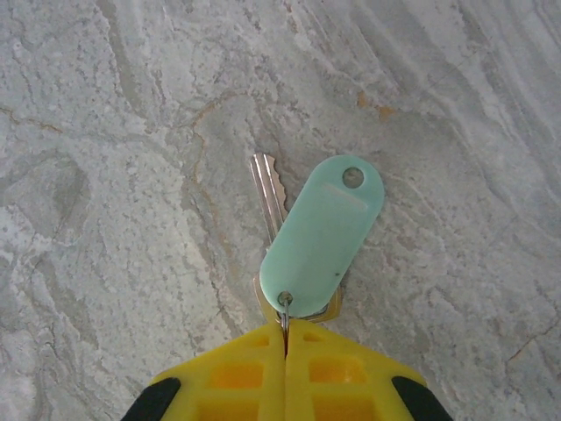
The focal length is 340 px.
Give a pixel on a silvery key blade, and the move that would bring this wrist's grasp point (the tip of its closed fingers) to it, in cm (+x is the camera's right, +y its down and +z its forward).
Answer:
(267,188), offset (-0.5, -4.2, 1.0)

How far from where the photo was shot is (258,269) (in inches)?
4.09

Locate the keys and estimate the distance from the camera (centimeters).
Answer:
(323, 231), 9.9 centimeters

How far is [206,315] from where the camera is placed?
0.107m

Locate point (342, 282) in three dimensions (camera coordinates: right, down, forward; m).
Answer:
(0.018, 0.021, 0.099)

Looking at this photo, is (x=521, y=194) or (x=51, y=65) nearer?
(x=521, y=194)

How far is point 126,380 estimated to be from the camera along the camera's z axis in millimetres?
112

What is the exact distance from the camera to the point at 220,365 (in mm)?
71

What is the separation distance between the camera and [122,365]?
0.368 ft

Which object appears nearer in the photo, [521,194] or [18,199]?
[521,194]

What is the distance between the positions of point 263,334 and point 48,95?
0.110 metres

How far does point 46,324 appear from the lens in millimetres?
117

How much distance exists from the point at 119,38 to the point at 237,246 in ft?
0.264

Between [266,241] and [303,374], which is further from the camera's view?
[266,241]

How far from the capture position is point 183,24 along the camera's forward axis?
109 millimetres

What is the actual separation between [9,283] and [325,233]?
4.46 inches

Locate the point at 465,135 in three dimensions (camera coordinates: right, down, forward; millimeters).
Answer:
(50, -21, 94)

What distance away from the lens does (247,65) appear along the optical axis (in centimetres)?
10.5

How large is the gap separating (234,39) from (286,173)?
45mm
